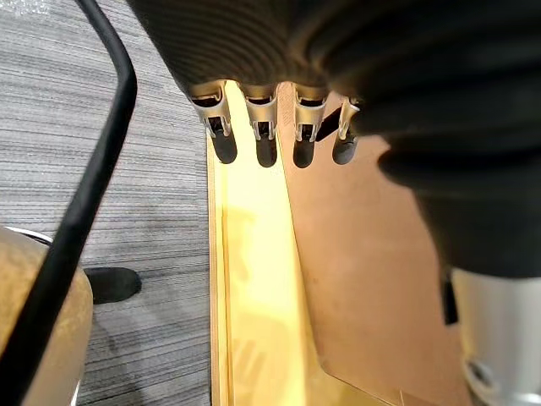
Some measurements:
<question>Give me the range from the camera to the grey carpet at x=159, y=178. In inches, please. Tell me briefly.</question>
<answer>Looks like 23.3 inches.</answer>
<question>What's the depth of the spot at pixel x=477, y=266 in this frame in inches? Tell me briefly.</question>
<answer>Its depth is about 2.3 inches.</answer>
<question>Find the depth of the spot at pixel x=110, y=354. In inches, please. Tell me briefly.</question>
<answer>The depth is 18.4 inches.</answer>
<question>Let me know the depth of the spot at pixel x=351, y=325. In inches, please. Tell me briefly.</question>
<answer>The depth is 14.7 inches.</answer>
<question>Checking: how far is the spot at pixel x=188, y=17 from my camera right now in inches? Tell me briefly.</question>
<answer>Around 2.4 inches.</answer>
